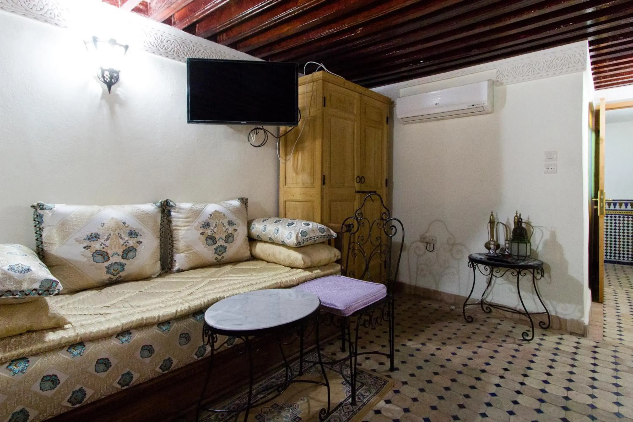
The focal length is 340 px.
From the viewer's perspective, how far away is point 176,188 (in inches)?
104

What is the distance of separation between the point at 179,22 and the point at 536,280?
364 cm

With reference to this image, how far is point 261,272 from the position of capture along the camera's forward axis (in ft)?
7.88

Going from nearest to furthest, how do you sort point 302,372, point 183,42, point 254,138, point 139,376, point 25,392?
point 25,392
point 139,376
point 302,372
point 183,42
point 254,138

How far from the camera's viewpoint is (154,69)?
2.50 m

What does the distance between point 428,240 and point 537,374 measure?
169cm

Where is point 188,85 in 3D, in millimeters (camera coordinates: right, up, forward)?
(-930, 914, 2496)

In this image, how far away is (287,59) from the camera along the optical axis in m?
3.21

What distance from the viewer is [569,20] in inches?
97.0

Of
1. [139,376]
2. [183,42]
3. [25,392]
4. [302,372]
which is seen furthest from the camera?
[183,42]

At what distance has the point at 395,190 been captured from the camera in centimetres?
395

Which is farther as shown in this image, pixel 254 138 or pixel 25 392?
pixel 254 138

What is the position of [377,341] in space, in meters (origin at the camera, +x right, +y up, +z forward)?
(0.46, -0.99, 2.60)

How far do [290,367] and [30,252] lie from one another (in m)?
1.57

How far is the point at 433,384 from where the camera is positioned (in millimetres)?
2031

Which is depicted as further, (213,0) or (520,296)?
(520,296)

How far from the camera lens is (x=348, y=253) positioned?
8.75 ft

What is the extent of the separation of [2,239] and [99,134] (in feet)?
2.65

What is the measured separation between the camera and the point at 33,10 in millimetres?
1968

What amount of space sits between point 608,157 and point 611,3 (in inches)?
183

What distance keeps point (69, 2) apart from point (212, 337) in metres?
2.18

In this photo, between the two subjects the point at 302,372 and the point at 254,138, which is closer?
the point at 302,372

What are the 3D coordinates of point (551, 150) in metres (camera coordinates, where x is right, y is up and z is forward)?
(2.01, 0.52, 2.93)
